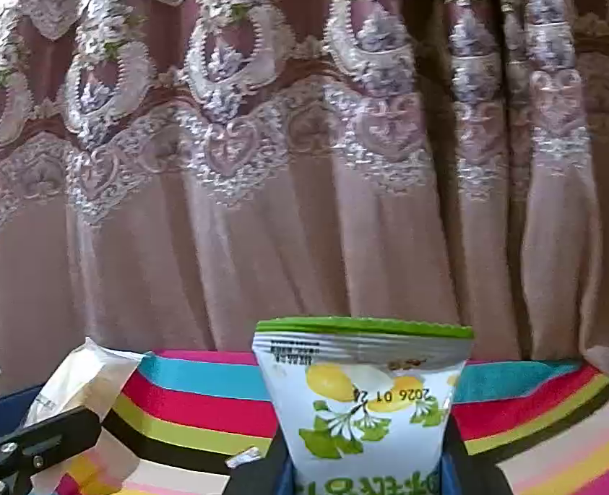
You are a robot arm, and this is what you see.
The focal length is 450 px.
The scene depth at the surface at (x=379, y=0) is 604 mm.
The estimated depth of the lemon-print snack bag at pixel (x=363, y=411) from the camera is 97 mm.
A straight line from the surface at (x=40, y=56) to the lemon-print snack bag at pixel (x=363, y=411) would be 1051 mm long.
For the surface at (x=429, y=212) versus the surface at (x=15, y=278), closer to the camera is the surface at (x=429, y=212).
The depth of the surface at (x=229, y=189) is 744 mm.
The camera sees the surface at (x=40, y=56) at a depth of 802 mm.
Along the camera's viewing axis, the surface at (x=313, y=190) is 733 mm out.
The photo places the surface at (x=252, y=272) at a depth of 767 mm.
